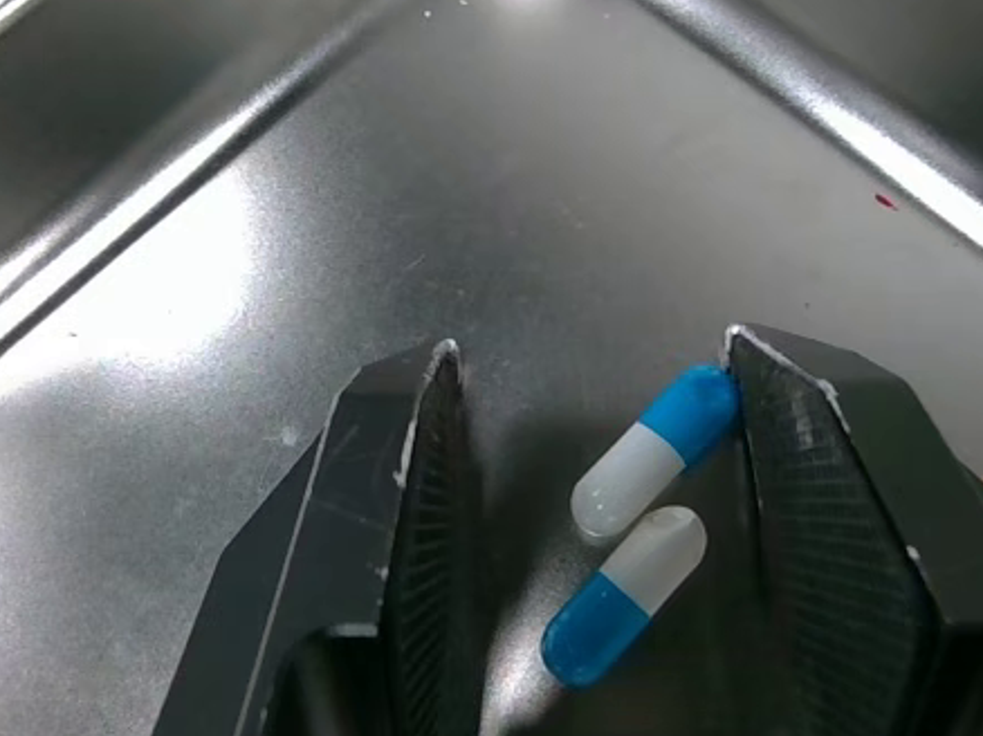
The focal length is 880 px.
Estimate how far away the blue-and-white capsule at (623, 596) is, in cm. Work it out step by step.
Real size: about 2.3 cm
Edge pixels: (553, 675), (696, 516)
Size in the image = sqrt((696 - 553)^2 + (675 - 516)^2) = 214 px
Depth = focal length * real size / size in the image = 880 * 2.3 / 214 = 9.5 cm
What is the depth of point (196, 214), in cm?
11.8
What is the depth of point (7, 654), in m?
0.099
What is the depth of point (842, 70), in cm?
11.3
